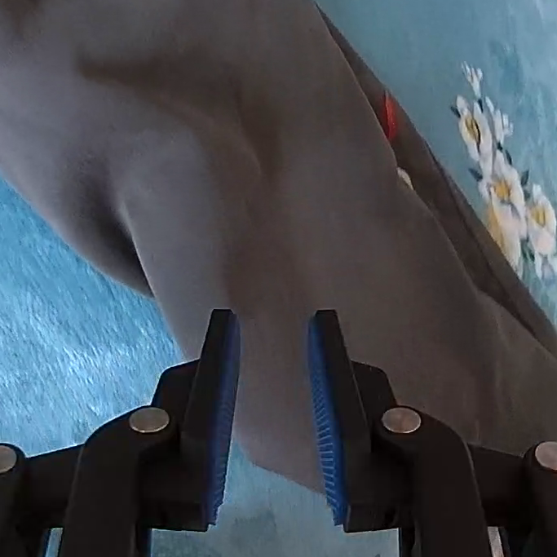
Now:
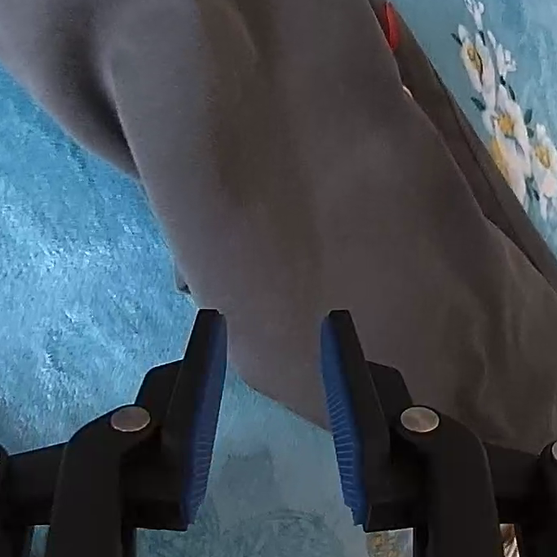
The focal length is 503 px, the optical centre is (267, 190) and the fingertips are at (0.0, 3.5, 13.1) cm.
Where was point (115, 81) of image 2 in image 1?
[131, 220]
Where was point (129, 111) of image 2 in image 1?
[146, 250]
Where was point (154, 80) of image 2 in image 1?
[168, 222]
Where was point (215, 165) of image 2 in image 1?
[224, 287]
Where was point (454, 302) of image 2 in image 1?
[445, 376]
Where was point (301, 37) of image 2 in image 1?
[303, 150]
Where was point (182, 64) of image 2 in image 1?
[193, 206]
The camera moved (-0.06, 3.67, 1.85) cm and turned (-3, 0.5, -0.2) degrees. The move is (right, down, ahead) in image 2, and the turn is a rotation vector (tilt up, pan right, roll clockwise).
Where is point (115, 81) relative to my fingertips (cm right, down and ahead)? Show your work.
In image 1: (131, 220)
Lens distortion: small
Corrected for the turn = (131, 220) rotated by (3, -0.5, 0.2) degrees = (126, 193)
Disparity in y = 193 - 81 = 112 px
Pixels from centre = 193 - 190 = 3 px
Depth = (focal length * move down - pixels from centre * move ahead) / disparity = (503 * 3.67 - 3 * 1.85) / 112 = (1846.01 - 5.55) / 112 = 1840.46 / 112 = 16.4 cm
Right of the camera ≈ -5.2 cm
Down from the camera ≈ -3.7 cm
Offset = (right, down, depth) - fingertips = (-5.2, -3.7, 16.4) - (0.0, 3.5, 13.1) = (-5.2, -7.2, 3.3) cm
Between the fingers? no
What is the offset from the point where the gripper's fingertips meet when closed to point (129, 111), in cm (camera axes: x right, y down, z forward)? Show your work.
In image 1: (146, 250)
Lens distortion: small
Corrected for the turn = (146, 250) rotated by (3, -0.5, 0.2) degrees = (142, 223)
Disparity in y = 223 - 111 = 112 px
Pixels from centre = 223 - 190 = 33 px
Depth = (focal length * move down - pixels from centre * move ahead) / disparity = (503 * 3.67 - 33 * 1.85) / 112 = (1846.01 - 61.05) / 112 = 1784.96 / 112 = 15.9 cm
Right of the camera = (x - centre x) * depth / focal length = (129 - 267) * 15.9 / 503 = -4.4 cm
Down from the camera = (y - centre y) * depth / focal length = (111 - 190) * 15.9 / 503 = -2.5 cm
Offset = (right, down, depth) - fingertips = (-4.4, -2.5, 15.9) - (0.0, 3.5, 13.1) = (-4.4, -6.0, 2.8) cm
Between the fingers? no
